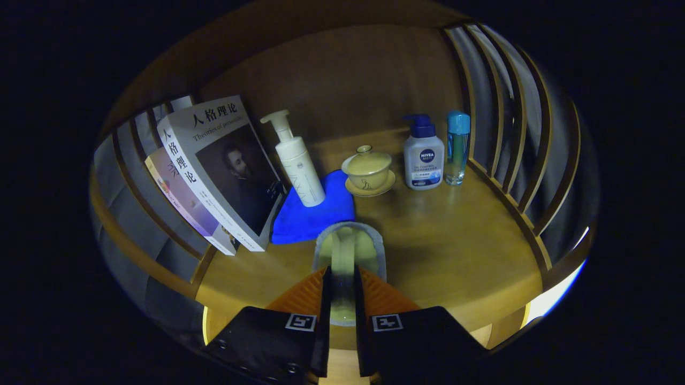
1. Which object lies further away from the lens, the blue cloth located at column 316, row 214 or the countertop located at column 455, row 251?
The blue cloth, by depth.
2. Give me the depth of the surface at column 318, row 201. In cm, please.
The camera is 27.4 centimetres from the surface at column 318, row 201.
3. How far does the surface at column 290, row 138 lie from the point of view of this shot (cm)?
Depth: 22.3 centimetres.
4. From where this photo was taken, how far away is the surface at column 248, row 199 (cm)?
23.0 centimetres or so.
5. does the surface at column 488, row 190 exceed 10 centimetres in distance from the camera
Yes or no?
yes
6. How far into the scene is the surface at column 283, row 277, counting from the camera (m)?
Approximately 0.200 metres.
